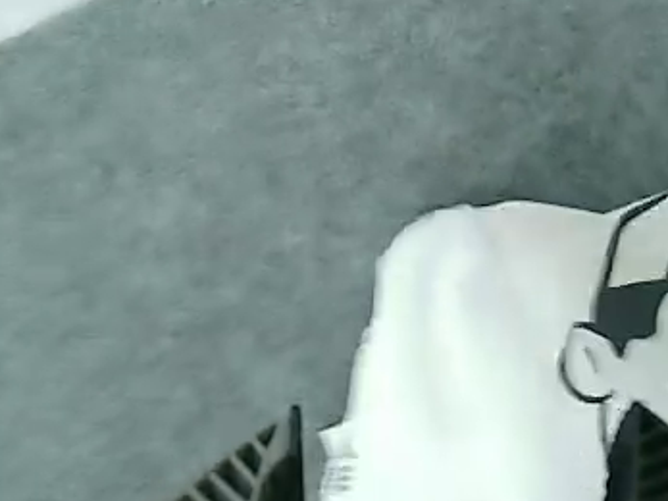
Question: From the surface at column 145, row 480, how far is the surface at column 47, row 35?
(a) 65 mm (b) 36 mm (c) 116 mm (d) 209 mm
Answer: (d)

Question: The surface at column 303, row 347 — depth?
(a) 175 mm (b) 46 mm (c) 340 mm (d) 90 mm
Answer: (c)

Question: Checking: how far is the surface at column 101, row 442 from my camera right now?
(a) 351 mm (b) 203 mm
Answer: (a)

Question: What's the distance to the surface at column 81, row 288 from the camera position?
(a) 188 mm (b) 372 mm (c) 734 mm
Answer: (b)

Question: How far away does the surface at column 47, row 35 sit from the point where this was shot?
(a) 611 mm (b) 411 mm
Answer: (b)

